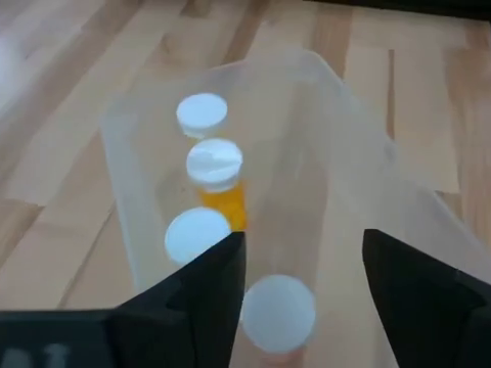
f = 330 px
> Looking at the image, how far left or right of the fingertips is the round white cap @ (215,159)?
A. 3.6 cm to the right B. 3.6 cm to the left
B
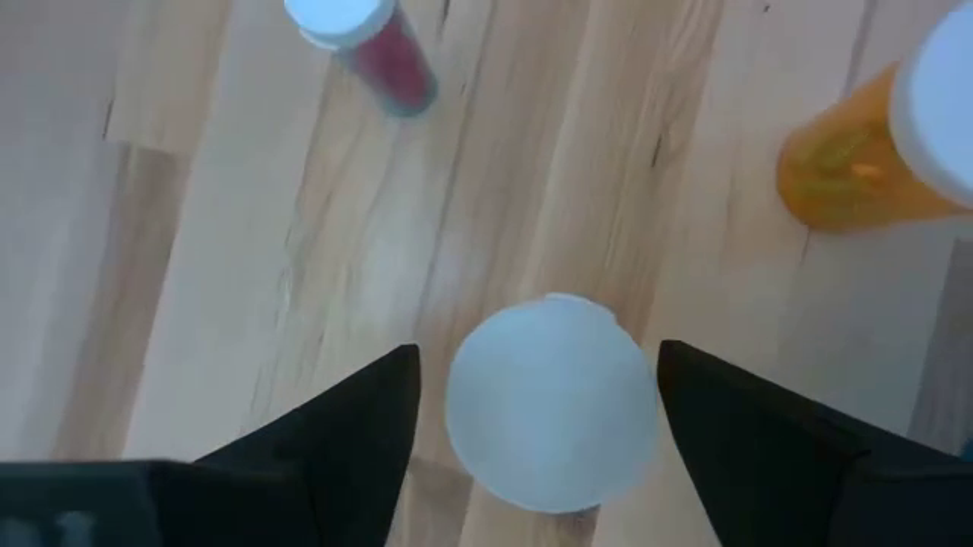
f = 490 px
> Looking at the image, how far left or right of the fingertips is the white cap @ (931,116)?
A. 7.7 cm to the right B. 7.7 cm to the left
A
